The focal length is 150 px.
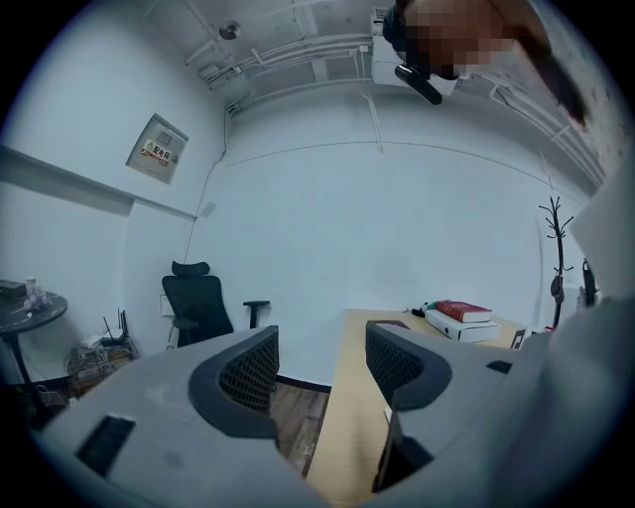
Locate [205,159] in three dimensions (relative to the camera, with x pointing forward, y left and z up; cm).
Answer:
(119.6, 120.3, 99.9)

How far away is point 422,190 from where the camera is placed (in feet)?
3.138

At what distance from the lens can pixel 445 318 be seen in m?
0.531

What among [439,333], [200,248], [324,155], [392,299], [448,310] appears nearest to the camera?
[439,333]

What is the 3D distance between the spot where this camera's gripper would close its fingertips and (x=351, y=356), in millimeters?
411

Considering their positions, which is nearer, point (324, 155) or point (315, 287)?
point (315, 287)

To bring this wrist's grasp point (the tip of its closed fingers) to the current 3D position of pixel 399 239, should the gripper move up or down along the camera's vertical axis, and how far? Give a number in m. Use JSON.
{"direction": "up", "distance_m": 0.152}

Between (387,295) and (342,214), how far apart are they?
25.33 inches

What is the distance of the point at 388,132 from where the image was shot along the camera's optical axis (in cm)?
105.1

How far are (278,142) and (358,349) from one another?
1.730 m

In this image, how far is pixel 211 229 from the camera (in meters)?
1.307

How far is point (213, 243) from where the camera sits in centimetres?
128.2

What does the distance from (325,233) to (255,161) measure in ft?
3.468

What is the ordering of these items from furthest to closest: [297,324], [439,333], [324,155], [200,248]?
[200,248] > [324,155] > [297,324] > [439,333]

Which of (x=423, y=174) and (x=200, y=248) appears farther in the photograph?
(x=200, y=248)

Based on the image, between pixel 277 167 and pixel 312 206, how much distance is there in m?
0.548

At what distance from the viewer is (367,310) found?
3.157 feet

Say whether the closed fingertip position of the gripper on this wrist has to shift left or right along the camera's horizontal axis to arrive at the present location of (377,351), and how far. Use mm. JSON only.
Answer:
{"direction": "right", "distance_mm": 26}

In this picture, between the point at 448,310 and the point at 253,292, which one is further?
the point at 253,292

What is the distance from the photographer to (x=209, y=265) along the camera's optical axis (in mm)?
1268

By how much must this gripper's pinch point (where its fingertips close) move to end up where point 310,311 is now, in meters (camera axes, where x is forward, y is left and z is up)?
(0.926, 0.081, -0.358)

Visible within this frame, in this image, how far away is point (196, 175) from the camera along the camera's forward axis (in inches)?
44.98

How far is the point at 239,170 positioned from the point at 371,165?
1.271 metres

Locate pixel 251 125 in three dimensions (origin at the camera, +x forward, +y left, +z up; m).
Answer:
(1.374, 0.821, 1.538)

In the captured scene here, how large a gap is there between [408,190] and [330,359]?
1384 mm

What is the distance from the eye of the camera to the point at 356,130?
3.636 ft

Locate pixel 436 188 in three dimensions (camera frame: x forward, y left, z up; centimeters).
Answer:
(93.4, -89.3, 50.9)
